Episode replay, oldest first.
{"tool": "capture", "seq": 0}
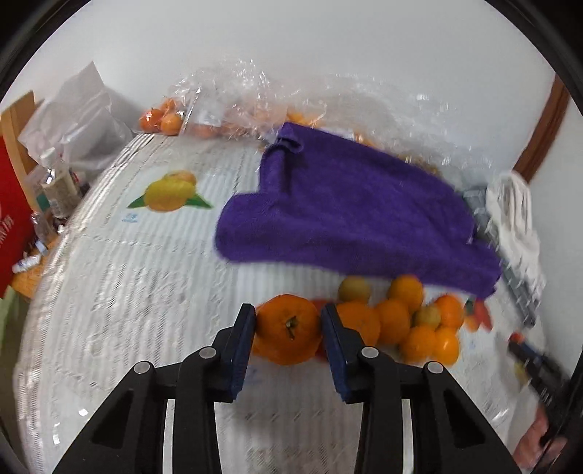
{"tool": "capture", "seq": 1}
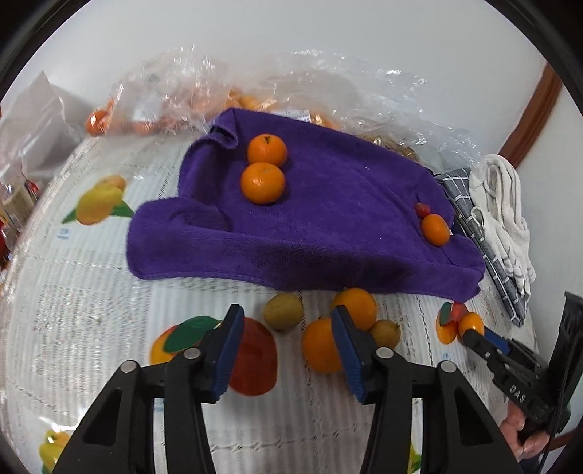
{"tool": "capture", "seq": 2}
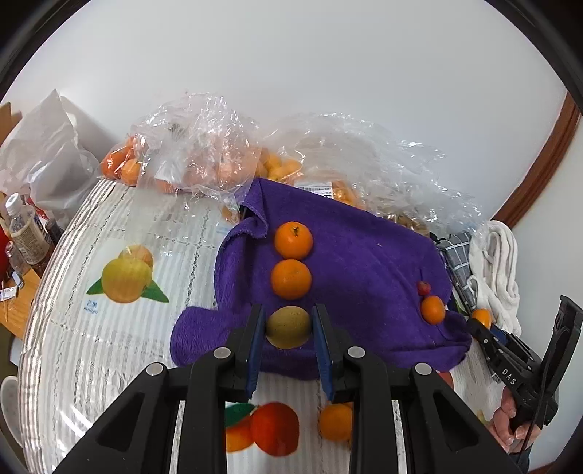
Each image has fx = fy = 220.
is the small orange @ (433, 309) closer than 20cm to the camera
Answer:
no
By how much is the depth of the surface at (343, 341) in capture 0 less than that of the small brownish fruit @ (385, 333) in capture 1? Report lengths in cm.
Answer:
5.5
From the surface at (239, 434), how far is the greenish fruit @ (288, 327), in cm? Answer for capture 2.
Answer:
11.4
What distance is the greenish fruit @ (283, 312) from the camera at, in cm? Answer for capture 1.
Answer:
13.4
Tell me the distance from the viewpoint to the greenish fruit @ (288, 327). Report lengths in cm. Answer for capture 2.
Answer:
10.9
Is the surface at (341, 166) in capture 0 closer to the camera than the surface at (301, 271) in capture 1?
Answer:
no
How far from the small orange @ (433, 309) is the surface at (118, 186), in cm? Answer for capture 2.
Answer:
45.5
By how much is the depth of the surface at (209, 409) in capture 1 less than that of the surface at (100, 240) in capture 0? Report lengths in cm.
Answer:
4.5
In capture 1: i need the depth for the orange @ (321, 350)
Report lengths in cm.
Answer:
12.3
